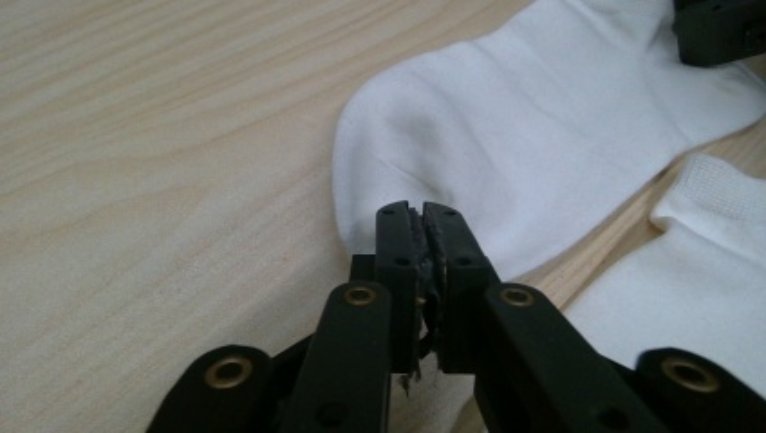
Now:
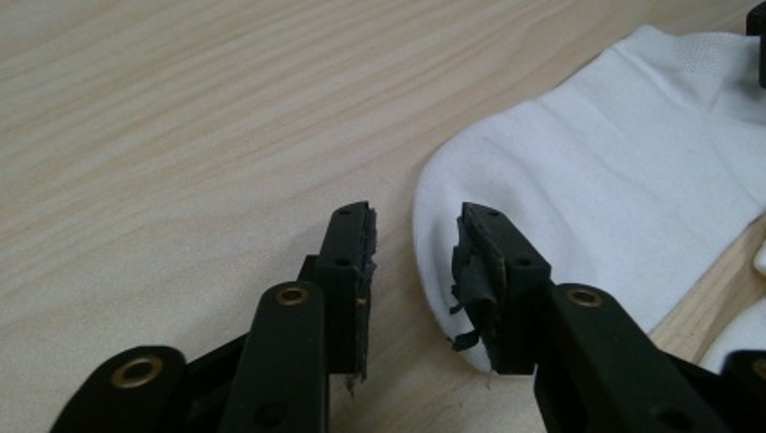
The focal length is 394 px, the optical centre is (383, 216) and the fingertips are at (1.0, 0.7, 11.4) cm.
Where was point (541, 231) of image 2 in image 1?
[455, 163]
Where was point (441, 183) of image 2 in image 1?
[365, 115]
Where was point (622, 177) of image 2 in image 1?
[551, 115]
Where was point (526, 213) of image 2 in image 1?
[444, 146]
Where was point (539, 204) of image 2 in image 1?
[460, 138]
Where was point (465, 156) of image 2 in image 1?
[391, 89]
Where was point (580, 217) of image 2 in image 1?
[504, 152]
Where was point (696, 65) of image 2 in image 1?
[634, 7]
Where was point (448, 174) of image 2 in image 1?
[373, 106]
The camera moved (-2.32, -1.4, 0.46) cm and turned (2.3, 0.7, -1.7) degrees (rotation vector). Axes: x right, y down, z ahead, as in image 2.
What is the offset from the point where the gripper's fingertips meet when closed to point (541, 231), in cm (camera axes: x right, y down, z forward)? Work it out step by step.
Match in image 1: (455, 163)
Lens distortion: small
With the camera's turn undone = (455, 163) rotated by (-2.3, -0.7, 1.7) degrees = (451, 181)
Shift in x = 451 − 541 = -90 px
Pixels from centre = 451 − 383 = 68 px
Depth = (focal length × move right − pixels from centre × move ahead) ÷ shift = (394 × (-2.32) − 68 × 0.46) ÷ (-90) = (-914.08 − 31.28) ÷ (-90) = -945.36 ÷ (-90) = 10.5 cm
Right of the camera = (x − centre x) × depth ÷ focal length = (541 − 383) × 10.5 ÷ 394 = 4.2 cm
Down from the camera = (y − centre y) × depth ÷ focal length = (231 − 216) × 10.5 ÷ 394 = 0.4 cm
From the fingertips = (right, down, depth) − fingertips = (4.2, 0.4, 10.5) − (1.0, 0.7, 11.4) = (3.2, -0.3, -0.9) cm
Is that point where the fingertips would close? maybe
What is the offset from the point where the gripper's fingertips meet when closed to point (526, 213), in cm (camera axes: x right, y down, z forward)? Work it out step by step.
Match in image 1: (444, 146)
Lens distortion: small
With the camera's turn undone = (444, 146) rotated by (-2.3, -0.7, 1.7) degrees = (441, 164)
Shift in x = 441 − 526 = -85 px
Pixels from centre = 441 − 383 = 58 px
Depth = (focal length × move right − pixels from centre × move ahead) ÷ shift = (394 × (-2.32) − 58 × 0.46) ÷ (-85) = (-914.08 − 26.68) ÷ (-85) = -940.76 ÷ (-85) = 11.1 cm
Right of the camera = (x − centre x) × depth ÷ focal length = (526 − 383) × 11.1 ÷ 394 = 4.0 cm
Down from the camera = (y − centre y) × depth ÷ focal length = (213 − 216) × 11.1 ÷ 394 = -0.1 cm
From the fingertips = (right, down, depth) − fingertips = (4.0, -0.1, 11.1) − (1.0, 0.7, 11.4) = (3.0, -0.8, -0.3) cm
Is that point where the fingertips would close? maybe
